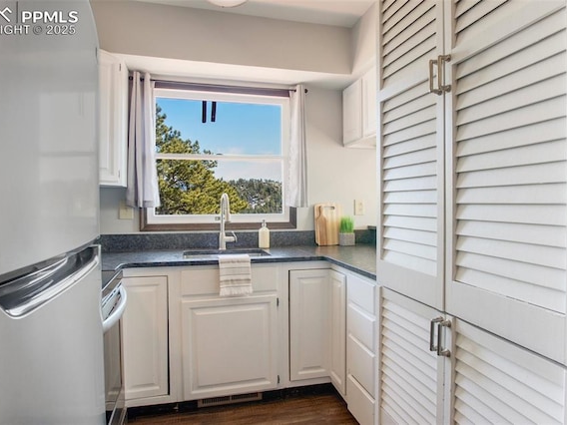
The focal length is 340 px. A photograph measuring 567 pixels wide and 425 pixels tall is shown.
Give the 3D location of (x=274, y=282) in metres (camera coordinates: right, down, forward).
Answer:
(-0.06, 0.43, 2.08)

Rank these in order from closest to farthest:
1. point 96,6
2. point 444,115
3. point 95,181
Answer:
point 95,181 < point 444,115 < point 96,6

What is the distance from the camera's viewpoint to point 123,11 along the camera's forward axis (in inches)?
79.9

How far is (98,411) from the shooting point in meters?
0.87

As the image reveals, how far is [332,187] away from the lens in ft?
9.04

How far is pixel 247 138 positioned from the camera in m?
2.69

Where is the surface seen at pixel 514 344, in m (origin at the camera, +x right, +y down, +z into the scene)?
(0.57, 0.33, 0.85)

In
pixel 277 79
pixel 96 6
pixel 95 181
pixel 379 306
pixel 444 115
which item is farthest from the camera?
pixel 277 79

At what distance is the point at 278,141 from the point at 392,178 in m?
1.53

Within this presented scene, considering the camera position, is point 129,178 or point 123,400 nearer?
point 123,400

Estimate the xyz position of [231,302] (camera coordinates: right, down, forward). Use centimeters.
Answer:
(-31, 54, 200)

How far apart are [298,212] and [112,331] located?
1674 millimetres

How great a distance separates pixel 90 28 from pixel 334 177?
213cm

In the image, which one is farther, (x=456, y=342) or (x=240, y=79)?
(x=240, y=79)

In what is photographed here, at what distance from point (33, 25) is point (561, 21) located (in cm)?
103

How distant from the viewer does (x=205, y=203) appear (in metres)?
2.59

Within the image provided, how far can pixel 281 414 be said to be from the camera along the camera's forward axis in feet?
6.47

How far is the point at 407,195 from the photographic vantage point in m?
1.28

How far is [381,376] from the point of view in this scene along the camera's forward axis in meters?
1.48

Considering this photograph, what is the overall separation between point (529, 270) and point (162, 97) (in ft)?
8.04

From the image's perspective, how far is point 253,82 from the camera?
2564 millimetres

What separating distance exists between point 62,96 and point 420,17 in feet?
3.72
